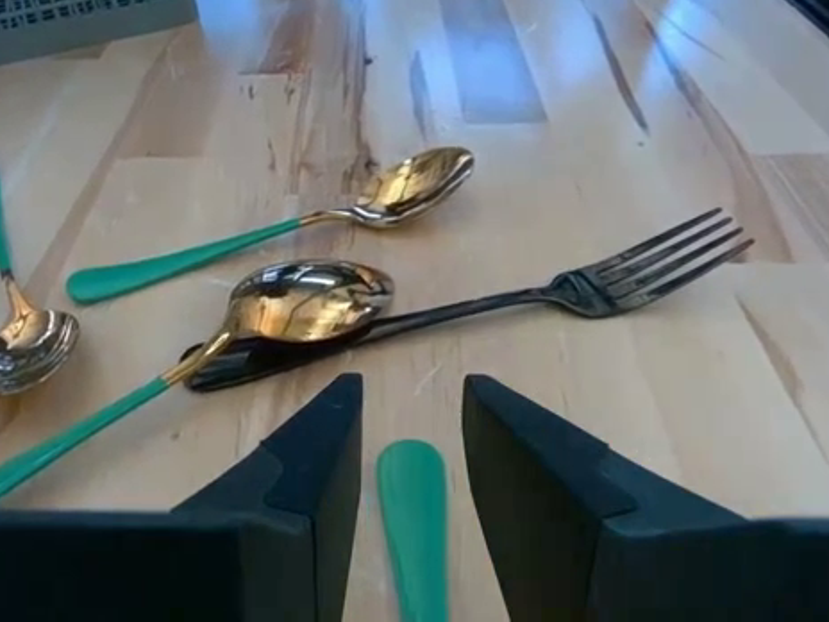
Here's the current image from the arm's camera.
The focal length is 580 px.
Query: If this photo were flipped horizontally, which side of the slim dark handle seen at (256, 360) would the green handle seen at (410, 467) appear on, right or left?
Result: Left
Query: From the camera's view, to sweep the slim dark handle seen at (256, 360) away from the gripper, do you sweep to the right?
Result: No
